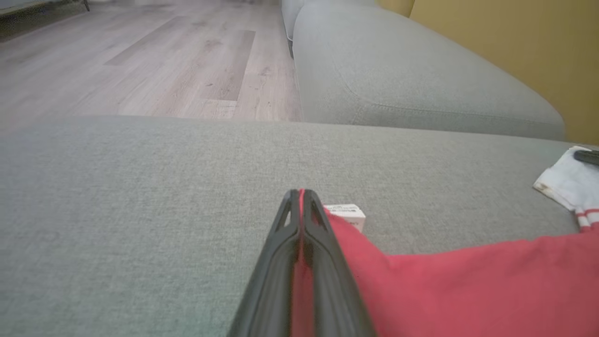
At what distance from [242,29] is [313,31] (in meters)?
1.369

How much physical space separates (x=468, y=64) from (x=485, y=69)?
0.050 meters

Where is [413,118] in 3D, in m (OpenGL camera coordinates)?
(0.217, 0.116, -0.433)

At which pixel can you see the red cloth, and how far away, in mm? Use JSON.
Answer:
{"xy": [468, 290], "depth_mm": 128}

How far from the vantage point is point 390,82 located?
0.456 meters

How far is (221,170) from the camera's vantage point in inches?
7.49

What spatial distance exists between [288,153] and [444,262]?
0.485 feet

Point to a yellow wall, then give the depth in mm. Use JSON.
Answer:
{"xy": [514, 42], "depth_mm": 658}

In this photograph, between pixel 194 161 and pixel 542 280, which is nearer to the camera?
pixel 542 280

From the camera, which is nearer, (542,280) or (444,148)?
(542,280)

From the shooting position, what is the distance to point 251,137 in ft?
0.765

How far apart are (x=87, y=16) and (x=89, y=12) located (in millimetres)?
163

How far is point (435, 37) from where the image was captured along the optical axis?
2.497 ft

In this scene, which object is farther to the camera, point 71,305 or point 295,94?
point 295,94

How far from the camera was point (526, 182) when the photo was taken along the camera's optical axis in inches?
8.74

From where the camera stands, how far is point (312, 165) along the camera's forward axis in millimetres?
205

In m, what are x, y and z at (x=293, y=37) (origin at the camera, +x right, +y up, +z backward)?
(-0.035, 0.772, -1.234)

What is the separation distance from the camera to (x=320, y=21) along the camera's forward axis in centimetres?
82.9

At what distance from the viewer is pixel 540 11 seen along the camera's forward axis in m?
0.584
